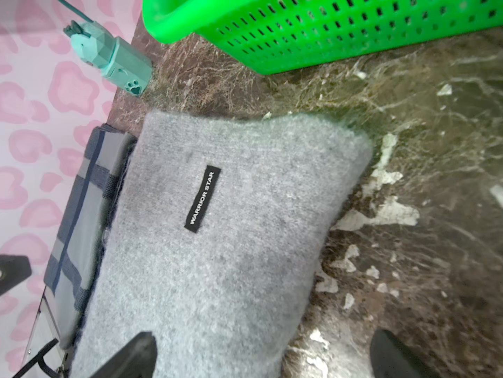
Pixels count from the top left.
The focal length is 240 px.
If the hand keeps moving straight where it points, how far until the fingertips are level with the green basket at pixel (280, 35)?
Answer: 12.1 cm
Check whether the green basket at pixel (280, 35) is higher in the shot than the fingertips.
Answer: Yes
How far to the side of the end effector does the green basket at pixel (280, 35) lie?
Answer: Right by 1.2 cm
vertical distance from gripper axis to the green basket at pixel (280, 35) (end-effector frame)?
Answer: Up by 11.5 cm
